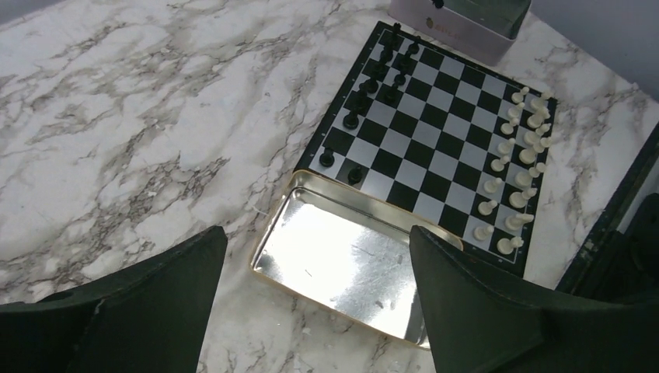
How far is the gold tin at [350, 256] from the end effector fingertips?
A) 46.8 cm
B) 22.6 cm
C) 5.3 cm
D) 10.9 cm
B
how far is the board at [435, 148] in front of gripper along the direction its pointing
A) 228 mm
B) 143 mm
A
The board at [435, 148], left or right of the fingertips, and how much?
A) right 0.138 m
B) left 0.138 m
A
